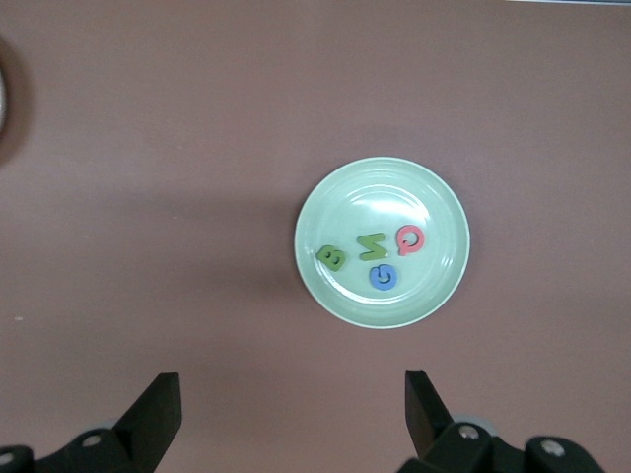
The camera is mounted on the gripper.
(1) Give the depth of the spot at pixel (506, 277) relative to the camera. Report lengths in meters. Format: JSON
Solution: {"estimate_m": 0.450}
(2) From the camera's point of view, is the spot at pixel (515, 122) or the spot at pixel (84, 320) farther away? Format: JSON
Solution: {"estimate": "spot at pixel (84, 320)"}
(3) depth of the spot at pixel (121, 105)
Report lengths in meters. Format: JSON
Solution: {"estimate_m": 0.470}
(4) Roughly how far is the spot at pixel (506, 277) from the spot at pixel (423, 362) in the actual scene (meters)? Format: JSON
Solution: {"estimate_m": 0.143}
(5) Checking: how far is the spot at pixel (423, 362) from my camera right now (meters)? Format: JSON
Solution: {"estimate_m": 0.468}
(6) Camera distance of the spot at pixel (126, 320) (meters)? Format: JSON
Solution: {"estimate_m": 0.498}
